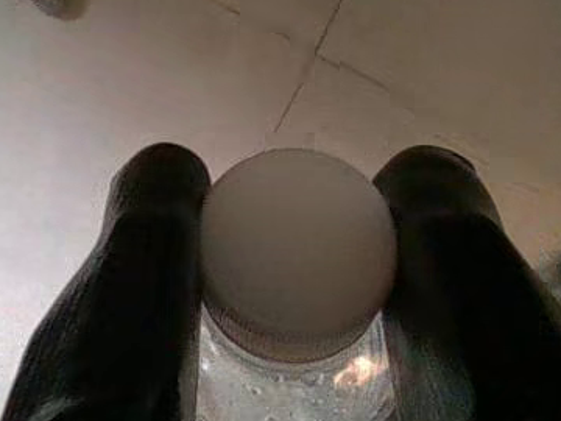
Taking depth into account, the surface at 366,69 and the round white cap near 298,245 are 584 mm apart.
Looking at the surface at 366,69 and the round white cap near 298,245, the one further back is the surface at 366,69.
Relative to the camera, the surface at 47,39 sits at a depth of 616 mm.
The distance from the surface at 47,39 to the surface at 88,89 is 65 mm.
The distance separating the surface at 232,309 and the surface at 136,108 is roughly 579 mm.
The estimated distance from the surface at 8,261 to the surface at 262,261 is 627 mm.
The estimated depth of the surface at 88,89 from the camera is 625 mm.
